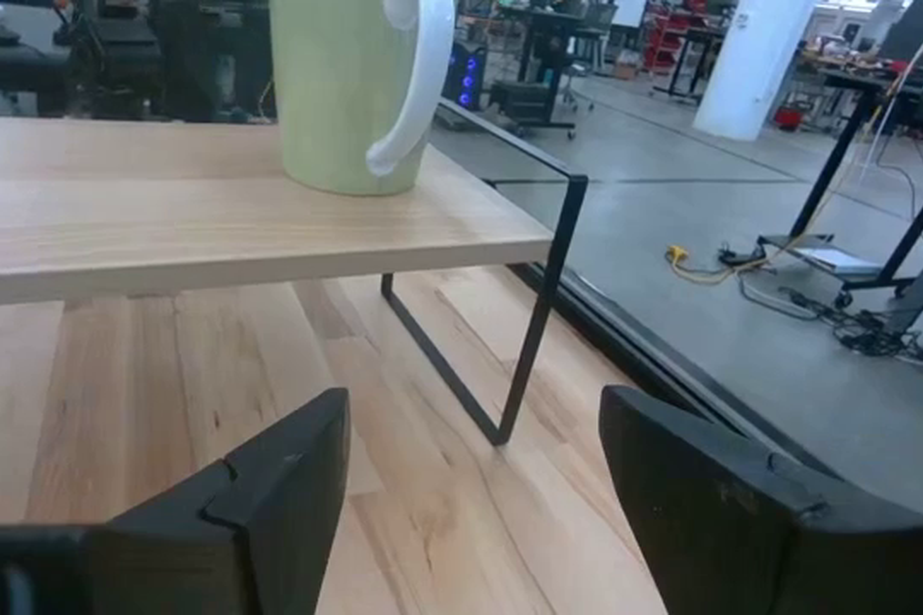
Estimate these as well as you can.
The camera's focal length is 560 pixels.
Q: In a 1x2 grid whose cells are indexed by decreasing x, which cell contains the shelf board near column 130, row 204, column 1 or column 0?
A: column 1
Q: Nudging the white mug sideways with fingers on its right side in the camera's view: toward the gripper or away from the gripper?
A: away from the gripper
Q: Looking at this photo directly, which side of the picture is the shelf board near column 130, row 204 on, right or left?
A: left
